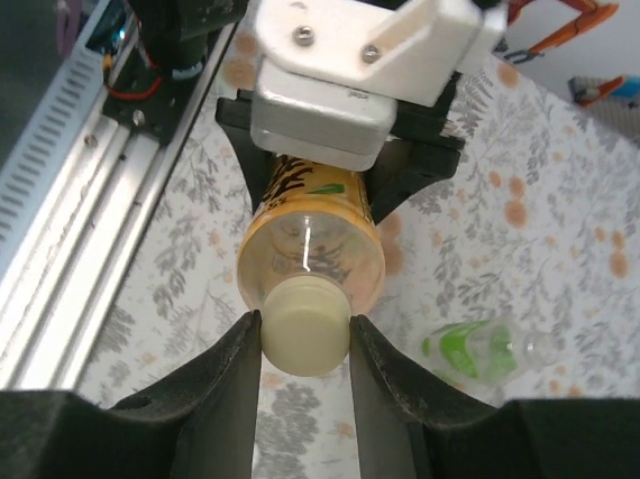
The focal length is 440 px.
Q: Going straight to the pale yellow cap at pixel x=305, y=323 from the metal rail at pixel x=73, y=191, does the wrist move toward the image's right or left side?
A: right
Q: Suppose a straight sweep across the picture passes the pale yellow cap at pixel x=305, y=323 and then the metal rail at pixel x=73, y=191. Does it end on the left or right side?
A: left
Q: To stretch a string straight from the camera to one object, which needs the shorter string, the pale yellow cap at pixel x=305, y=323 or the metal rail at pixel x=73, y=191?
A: the pale yellow cap
